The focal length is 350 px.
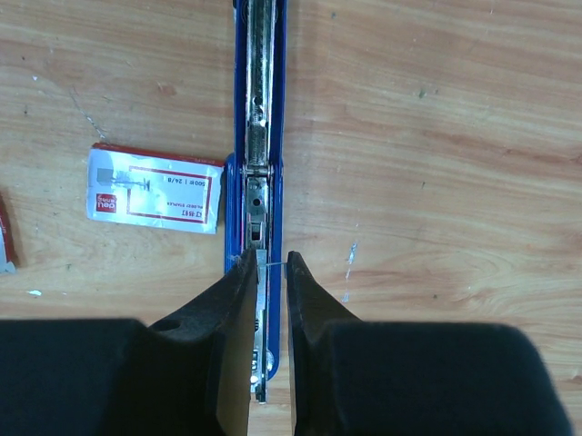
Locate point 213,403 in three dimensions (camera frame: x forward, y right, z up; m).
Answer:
(0.062, -0.013, -0.033)

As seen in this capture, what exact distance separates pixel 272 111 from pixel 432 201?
0.121 meters

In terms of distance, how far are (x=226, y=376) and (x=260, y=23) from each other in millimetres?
149

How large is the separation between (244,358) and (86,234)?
150 mm

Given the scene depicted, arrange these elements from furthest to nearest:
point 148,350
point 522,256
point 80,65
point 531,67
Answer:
point 522,256 → point 531,67 → point 80,65 → point 148,350

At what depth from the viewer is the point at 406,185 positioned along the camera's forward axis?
22.0 cm

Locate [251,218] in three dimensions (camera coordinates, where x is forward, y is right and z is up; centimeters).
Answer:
(18.2, -1.9, -0.1)

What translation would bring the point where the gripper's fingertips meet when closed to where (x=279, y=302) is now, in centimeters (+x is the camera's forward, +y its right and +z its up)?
(6.6, 0.1, -3.3)

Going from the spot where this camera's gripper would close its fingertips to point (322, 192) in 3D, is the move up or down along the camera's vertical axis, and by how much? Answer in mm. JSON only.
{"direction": "up", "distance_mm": 34}

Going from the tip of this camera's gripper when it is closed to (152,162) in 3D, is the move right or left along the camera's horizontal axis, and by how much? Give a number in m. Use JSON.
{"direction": "left", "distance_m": 0.064}

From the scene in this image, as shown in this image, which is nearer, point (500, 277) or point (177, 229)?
point (177, 229)

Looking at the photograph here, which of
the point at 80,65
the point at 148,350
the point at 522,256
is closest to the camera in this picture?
the point at 148,350

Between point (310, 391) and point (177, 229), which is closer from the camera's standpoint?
point (310, 391)

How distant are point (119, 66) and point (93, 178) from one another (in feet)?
0.193

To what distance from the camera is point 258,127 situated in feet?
0.568

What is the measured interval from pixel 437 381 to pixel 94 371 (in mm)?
30

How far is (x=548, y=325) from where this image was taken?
26.9 centimetres

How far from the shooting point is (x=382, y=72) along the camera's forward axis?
0.653ft

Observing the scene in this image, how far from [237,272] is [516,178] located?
0.205m

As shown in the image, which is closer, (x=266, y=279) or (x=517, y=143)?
(x=266, y=279)

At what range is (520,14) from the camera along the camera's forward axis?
0.201m

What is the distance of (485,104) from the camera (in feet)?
0.698

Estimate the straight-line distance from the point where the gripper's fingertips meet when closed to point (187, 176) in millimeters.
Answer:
73

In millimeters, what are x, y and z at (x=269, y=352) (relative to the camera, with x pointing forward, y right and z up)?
(222, -12, -86)

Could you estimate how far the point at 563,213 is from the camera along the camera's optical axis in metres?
0.242

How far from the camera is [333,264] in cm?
22.8

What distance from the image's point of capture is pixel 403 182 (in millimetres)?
219
